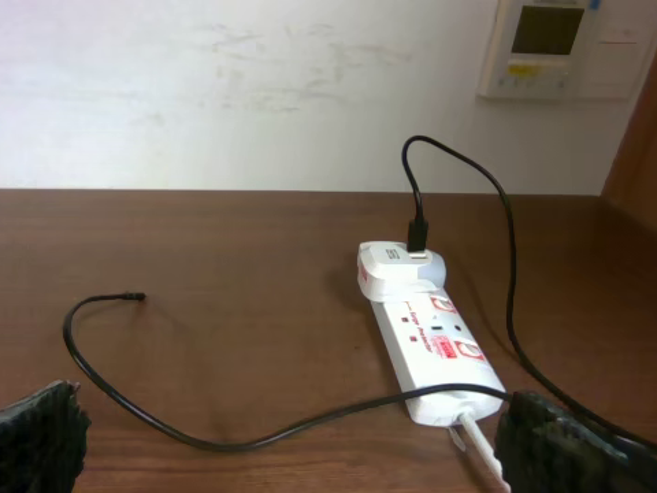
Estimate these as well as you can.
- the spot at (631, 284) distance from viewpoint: 49.1 centimetres
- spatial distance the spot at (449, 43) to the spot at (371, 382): 43.9 centimetres
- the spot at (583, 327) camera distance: 41.4 centimetres
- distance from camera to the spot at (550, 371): 35.9 centimetres
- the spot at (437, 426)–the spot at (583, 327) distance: 19.8 centimetres
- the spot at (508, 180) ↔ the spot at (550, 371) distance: 38.1 centimetres
